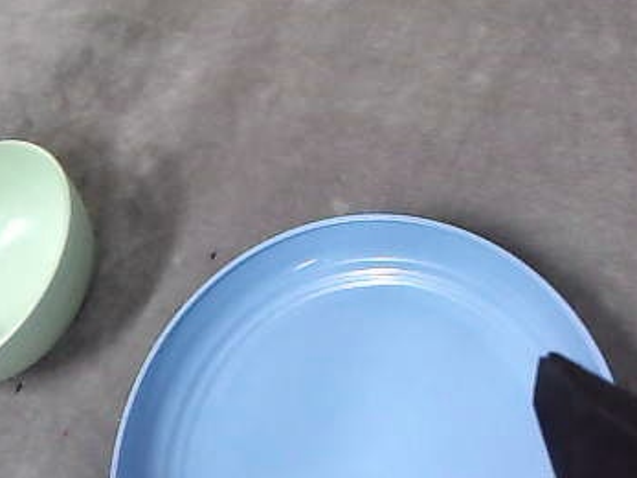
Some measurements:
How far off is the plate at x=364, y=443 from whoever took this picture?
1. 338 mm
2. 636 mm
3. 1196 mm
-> 1
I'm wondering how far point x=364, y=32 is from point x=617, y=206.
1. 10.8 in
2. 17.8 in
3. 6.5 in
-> 3
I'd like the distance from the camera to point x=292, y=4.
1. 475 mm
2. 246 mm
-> 1
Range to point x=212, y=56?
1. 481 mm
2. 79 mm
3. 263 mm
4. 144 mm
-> 1
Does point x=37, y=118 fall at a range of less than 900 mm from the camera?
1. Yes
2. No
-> 1
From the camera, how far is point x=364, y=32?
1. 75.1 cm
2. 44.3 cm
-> 2
